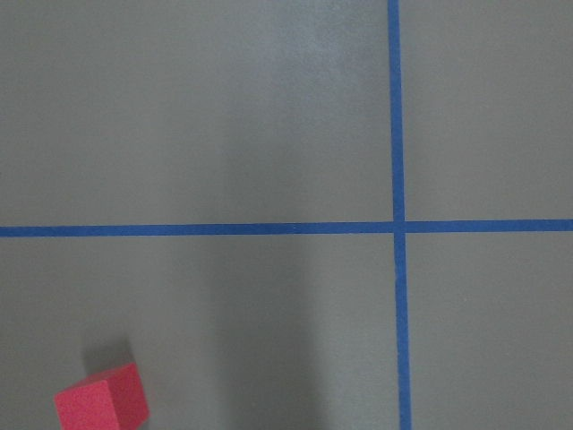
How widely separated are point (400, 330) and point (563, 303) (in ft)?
0.46

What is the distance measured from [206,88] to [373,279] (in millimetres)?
236

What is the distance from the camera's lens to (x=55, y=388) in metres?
0.39

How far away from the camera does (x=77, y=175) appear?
401 millimetres

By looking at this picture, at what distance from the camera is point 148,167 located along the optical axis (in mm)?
394

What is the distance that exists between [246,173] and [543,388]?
1.045 ft

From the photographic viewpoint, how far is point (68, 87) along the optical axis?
0.41m

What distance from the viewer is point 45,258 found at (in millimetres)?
400

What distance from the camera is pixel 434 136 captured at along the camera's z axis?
36.6cm

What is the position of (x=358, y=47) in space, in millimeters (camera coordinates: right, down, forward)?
(66, -152, 377)

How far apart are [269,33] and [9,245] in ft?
1.07

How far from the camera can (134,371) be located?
0.38 metres

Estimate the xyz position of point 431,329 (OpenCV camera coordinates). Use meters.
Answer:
(0.126, 0.101, 0.362)

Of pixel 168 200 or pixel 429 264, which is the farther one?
pixel 168 200

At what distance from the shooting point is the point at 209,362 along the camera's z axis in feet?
1.25

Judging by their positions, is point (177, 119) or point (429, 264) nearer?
point (429, 264)

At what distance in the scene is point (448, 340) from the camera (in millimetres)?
360

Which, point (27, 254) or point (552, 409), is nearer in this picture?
point (552, 409)

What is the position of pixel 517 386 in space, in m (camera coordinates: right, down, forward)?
(0.198, 0.149, 0.353)

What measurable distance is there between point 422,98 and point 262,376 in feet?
0.95

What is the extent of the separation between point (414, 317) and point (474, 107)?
192mm
